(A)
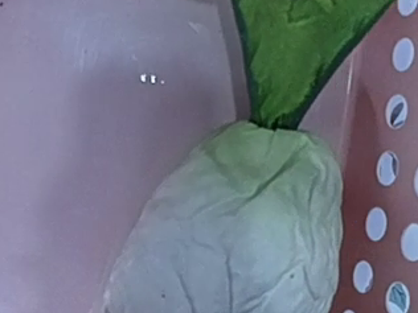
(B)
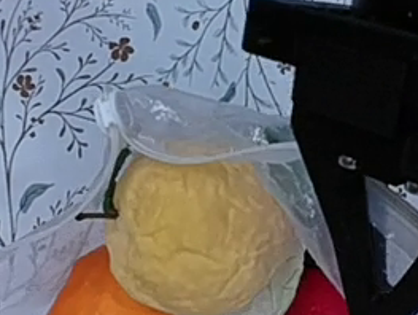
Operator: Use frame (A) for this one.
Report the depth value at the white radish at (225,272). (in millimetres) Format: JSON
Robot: {"value_mm": 77}
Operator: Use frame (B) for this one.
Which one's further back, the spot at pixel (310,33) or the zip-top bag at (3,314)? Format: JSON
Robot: {"value": "zip-top bag at (3,314)"}
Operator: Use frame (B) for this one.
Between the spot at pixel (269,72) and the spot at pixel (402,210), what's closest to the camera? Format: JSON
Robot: {"value": "spot at pixel (402,210)"}
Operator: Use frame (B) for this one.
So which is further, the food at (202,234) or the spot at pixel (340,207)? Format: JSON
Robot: {"value": "food at (202,234)"}
